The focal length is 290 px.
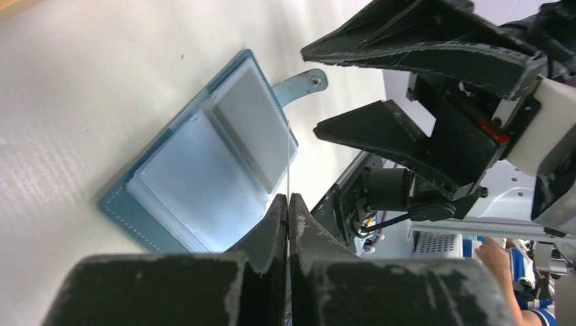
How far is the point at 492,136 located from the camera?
0.580ft

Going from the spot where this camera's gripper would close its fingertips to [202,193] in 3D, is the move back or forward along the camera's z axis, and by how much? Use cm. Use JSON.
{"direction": "forward", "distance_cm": 3.1}

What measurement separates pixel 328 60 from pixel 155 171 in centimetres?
12.0

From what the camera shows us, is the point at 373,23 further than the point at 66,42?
Yes

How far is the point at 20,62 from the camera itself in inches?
4.62

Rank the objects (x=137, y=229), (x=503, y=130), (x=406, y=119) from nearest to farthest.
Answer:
(x=137, y=229) → (x=503, y=130) → (x=406, y=119)

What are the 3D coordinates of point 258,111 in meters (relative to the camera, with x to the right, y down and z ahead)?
(-0.026, -0.041, 0.227)

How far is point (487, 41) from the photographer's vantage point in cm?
14.6

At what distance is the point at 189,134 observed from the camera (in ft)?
0.571

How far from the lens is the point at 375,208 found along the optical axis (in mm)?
422

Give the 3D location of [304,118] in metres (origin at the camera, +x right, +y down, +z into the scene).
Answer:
(0.013, -0.048, 0.313)

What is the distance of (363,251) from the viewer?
0.449 metres

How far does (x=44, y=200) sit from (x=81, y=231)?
0.021 m

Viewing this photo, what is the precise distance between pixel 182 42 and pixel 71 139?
89mm

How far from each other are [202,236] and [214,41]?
5.26 inches

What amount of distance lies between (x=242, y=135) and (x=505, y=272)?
1.362 meters

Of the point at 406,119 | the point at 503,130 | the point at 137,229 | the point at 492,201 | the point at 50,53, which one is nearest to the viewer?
the point at 50,53

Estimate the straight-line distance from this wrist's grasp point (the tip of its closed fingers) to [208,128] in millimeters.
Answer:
75

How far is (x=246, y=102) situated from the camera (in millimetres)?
216

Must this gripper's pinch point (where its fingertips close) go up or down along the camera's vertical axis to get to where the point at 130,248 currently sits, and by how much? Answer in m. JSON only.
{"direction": "down", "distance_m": 0.026}

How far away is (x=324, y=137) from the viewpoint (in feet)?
0.810

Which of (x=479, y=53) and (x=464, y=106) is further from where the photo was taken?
(x=464, y=106)

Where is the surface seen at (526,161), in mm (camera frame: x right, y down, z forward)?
(139, -1, 172)

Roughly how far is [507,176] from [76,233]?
15.98 inches

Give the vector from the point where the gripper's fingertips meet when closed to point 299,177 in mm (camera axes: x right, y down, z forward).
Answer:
(9, -5, 151)

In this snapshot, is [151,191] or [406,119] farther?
[406,119]

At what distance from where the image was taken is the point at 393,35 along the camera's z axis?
0.575ft
